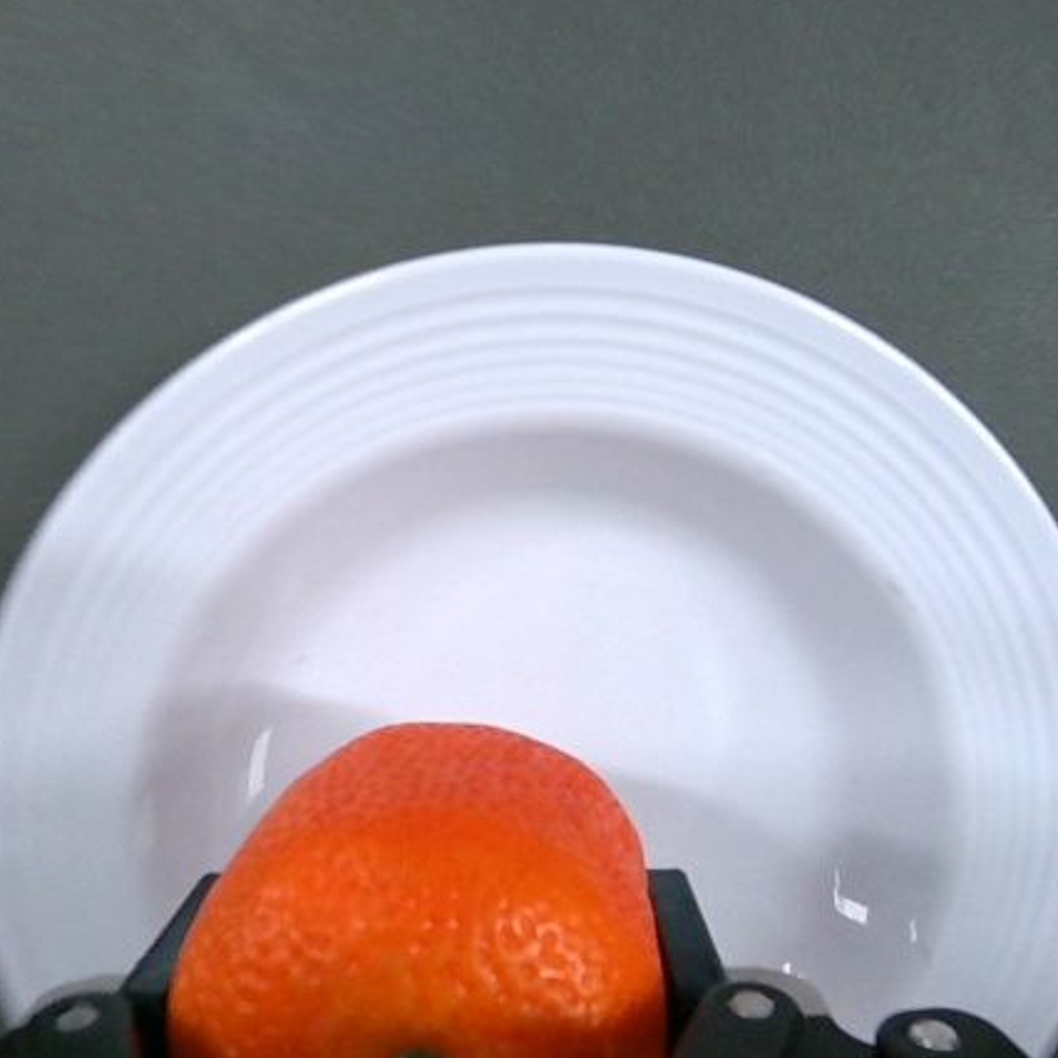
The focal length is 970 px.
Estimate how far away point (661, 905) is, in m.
0.142
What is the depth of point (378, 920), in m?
0.110
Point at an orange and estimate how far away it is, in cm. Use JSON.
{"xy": [418, 992], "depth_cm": 10.8}
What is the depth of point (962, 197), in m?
0.199
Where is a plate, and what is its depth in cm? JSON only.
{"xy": [617, 505], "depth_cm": 19.3}
